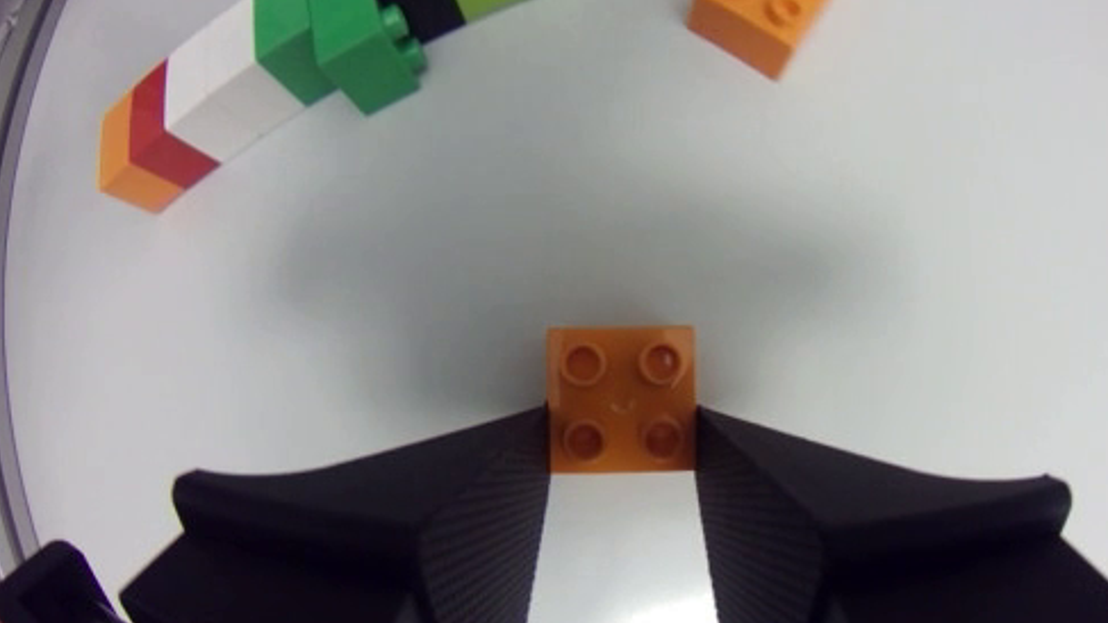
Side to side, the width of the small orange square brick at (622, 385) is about 0.032 m.
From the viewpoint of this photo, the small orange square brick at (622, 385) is 0.110 m away.
